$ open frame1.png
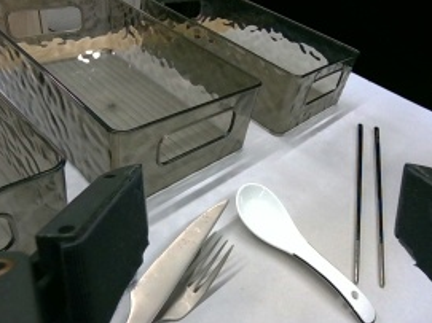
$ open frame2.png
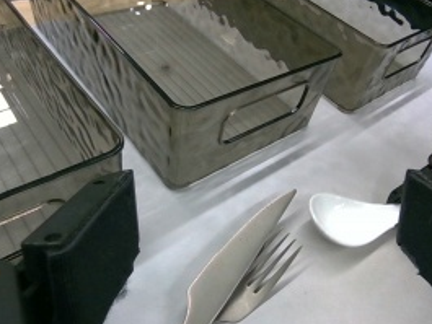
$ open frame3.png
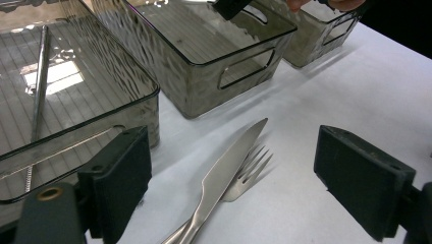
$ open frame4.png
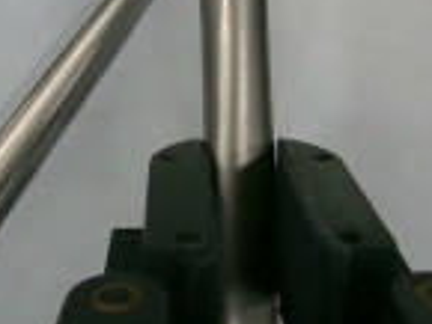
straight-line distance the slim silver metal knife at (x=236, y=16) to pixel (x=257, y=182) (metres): 0.023
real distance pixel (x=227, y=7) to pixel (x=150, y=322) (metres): 0.046
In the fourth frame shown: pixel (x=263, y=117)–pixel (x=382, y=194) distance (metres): 0.060
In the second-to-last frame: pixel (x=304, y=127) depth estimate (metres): 0.267
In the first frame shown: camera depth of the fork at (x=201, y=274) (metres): 0.242
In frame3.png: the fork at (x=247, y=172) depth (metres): 0.213
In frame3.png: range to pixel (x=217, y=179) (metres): 0.191
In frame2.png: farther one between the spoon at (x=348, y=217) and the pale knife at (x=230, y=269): spoon
